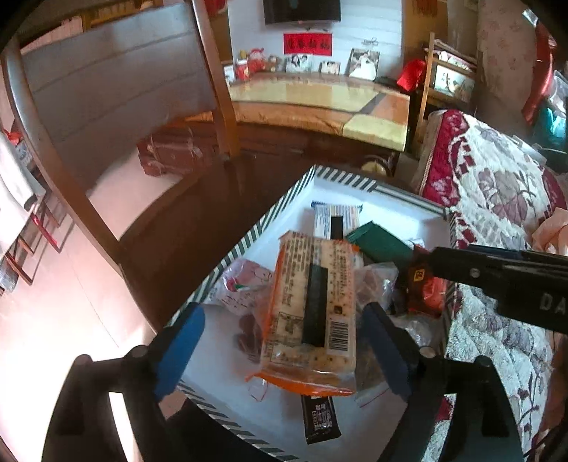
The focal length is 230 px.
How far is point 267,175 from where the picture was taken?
1.295 ft

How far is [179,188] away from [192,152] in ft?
2.090

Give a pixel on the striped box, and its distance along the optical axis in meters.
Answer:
(249, 235), 0.242 meters

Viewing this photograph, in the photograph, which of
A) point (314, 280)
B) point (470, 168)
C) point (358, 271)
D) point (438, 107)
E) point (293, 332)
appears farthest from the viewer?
point (438, 107)

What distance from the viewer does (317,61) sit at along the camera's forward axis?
1.602m

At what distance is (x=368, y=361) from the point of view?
14.6 centimetres

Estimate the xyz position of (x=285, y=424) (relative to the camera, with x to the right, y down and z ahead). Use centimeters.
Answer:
(0.2, 15.4, 13.2)

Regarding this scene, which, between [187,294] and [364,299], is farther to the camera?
[187,294]

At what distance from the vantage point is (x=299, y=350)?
116 mm

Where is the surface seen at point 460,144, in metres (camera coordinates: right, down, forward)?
(0.419, -0.212, 0.389)

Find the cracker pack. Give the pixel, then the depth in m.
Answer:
[311,313], 0.133 m

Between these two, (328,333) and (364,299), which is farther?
(364,299)

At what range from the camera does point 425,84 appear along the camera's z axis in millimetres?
962

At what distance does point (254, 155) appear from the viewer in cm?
45.5

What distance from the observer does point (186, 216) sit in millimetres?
329

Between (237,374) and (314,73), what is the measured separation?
1.991m

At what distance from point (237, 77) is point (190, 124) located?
0.764 m

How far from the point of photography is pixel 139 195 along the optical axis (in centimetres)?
117.1

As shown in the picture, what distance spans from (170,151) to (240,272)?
1045mm
